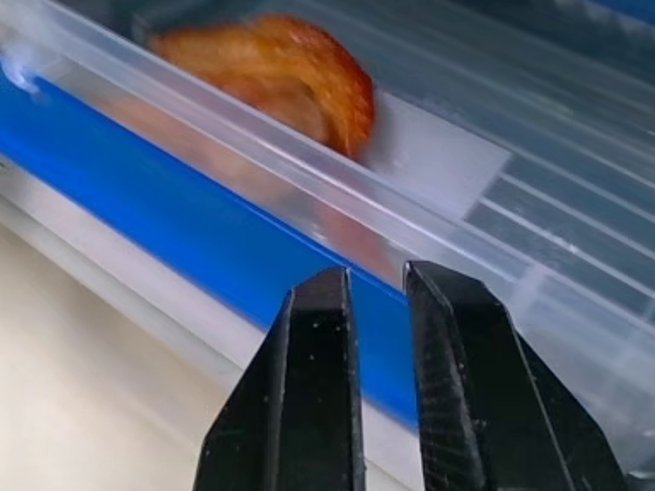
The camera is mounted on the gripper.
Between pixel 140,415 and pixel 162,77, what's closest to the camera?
Pixel 162,77

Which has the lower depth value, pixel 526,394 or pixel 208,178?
Pixel 526,394

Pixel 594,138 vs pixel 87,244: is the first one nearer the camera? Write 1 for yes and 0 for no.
0

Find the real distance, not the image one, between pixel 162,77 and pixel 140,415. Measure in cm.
10.1 cm

